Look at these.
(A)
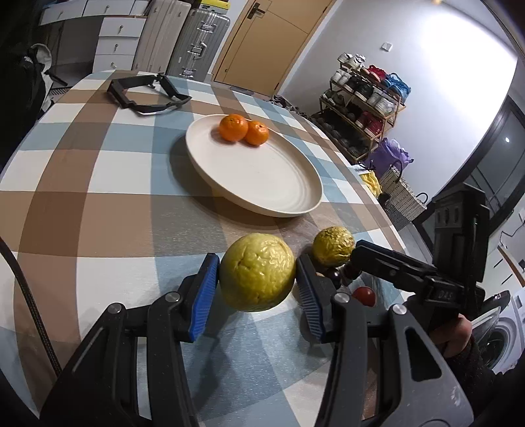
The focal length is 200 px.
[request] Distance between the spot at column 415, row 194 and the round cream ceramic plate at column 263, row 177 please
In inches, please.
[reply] approx. 64.4 inches
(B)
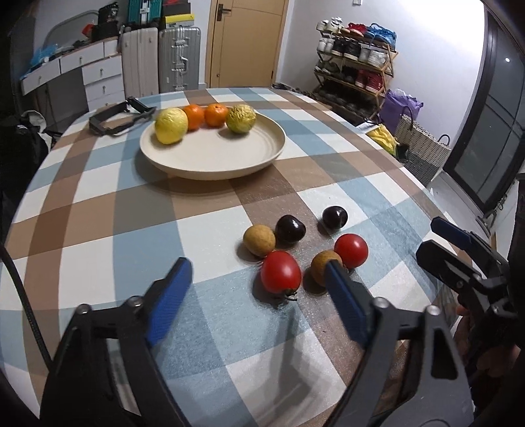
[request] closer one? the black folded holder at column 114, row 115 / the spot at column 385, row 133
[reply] the black folded holder at column 114, row 115
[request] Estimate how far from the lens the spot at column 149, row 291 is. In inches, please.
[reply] approx. 2.9 inches
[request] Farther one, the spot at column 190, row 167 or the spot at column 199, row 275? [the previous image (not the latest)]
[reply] the spot at column 190, row 167
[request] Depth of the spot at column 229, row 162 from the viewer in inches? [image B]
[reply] approx. 9.5 inches
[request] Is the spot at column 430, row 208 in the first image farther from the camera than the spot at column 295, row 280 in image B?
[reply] yep
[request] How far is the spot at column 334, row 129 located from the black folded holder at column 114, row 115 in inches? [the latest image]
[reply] approx. 19.4 inches
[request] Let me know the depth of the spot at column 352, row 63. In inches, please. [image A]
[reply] approx. 49.7 inches
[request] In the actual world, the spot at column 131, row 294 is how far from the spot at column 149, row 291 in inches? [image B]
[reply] approx. 2.9 inches
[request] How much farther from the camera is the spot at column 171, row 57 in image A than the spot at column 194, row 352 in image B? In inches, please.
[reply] 41.1 inches
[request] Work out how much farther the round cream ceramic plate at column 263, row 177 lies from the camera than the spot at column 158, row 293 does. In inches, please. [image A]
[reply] approx. 5.7 inches
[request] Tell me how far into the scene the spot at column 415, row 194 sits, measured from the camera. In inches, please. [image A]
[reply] approx. 50.3 inches
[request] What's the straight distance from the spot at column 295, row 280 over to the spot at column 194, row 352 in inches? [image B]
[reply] approx. 3.3 inches
